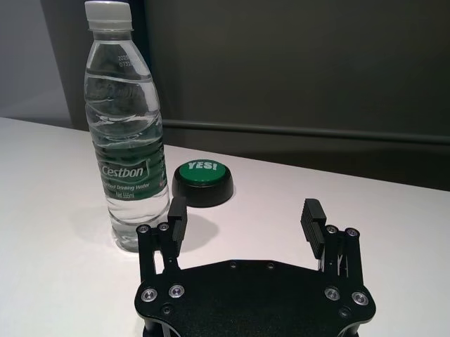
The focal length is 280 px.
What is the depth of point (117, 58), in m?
0.208
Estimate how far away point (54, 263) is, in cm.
27.9
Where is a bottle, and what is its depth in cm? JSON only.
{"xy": [121, 96], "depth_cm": 21.6}
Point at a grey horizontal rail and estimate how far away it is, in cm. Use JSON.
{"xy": [410, 138], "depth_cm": 70.2}
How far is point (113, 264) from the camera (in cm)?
28.0
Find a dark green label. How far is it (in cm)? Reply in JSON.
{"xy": [131, 172], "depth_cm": 24.5}
